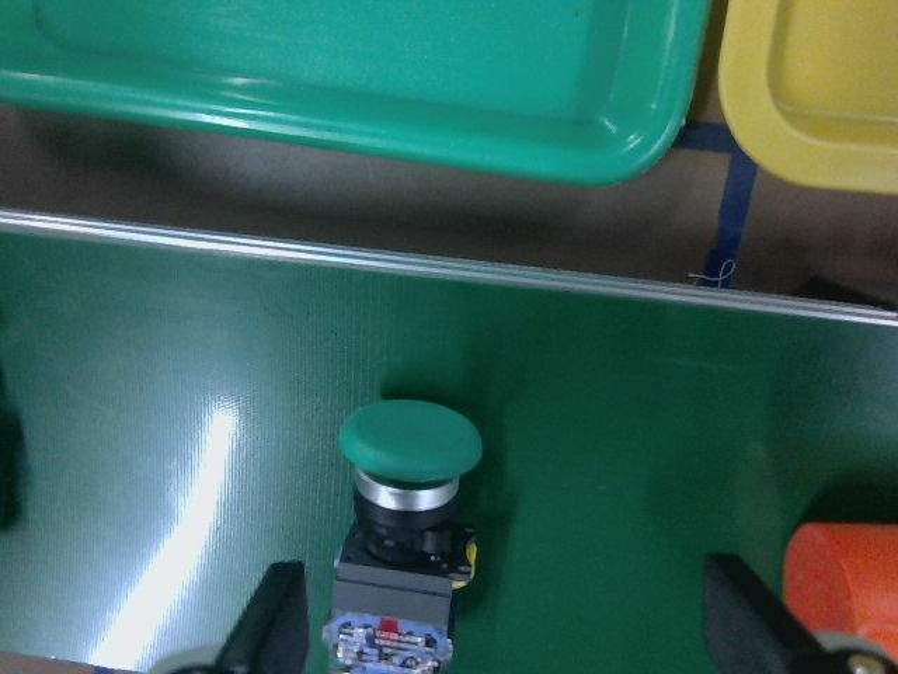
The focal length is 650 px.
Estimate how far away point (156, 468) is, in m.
0.204
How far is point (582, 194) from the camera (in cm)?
23.7
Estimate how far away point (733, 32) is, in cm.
19.2
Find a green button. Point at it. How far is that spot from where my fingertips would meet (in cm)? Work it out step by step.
Where the fingertips would meet: at (499, 572), depth ≈ 16.0 cm
Green button: at (403, 441), depth ≈ 17.0 cm
Forward = object depth - fingertip depth = 17.0 - 16.0 = 1.0 cm
Right of the fingertips ≈ -2.4 cm
Down from the fingertips ≈ -3.0 cm
Distance = sqrt(forward^2 + right^2 + down^2) = sqrt(1.0^2 + (-2.4)^2 + (-3.0)^2) = 4.0 cm
